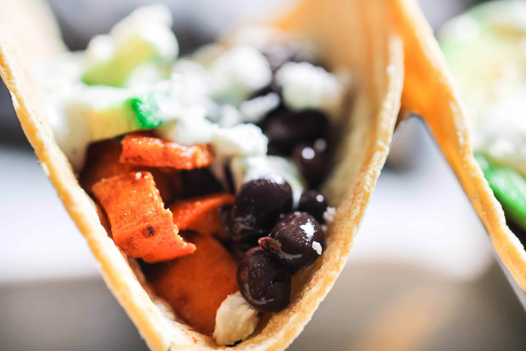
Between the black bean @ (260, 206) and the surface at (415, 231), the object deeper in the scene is the surface at (415, 231).
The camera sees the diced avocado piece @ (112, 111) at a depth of 8.7 cm.
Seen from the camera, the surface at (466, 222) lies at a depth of 11.3 cm.
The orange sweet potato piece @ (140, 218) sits 7.7 cm from the camera.
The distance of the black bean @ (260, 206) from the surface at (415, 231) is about 4.7 cm.
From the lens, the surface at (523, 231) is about 9.4 cm away.
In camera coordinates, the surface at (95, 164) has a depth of 8.9 cm.
